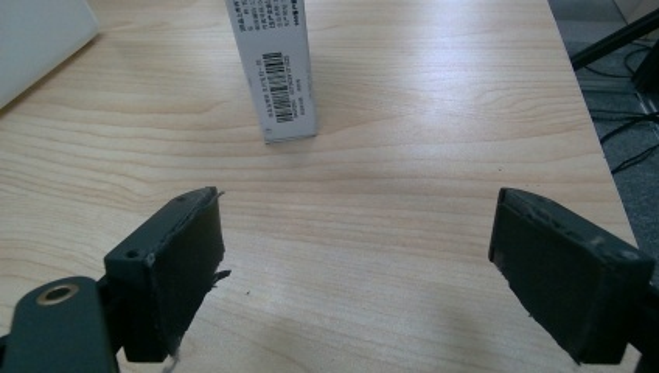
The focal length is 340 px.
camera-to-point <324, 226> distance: 14 centimetres
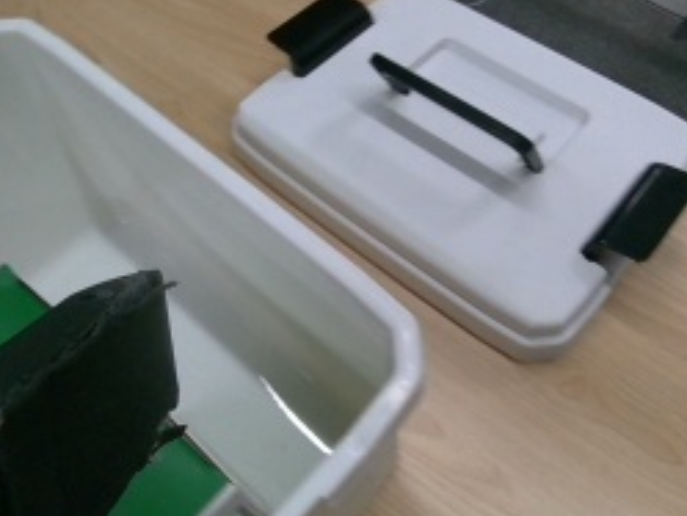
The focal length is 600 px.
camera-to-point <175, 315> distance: 33 centimetres
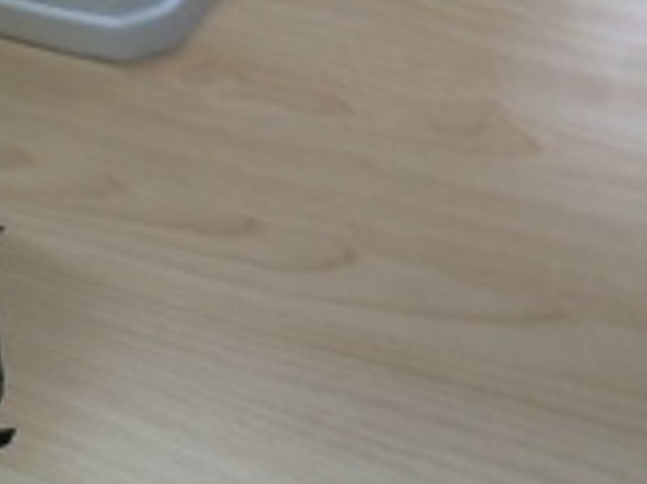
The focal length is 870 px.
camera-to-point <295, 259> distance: 27 centimetres
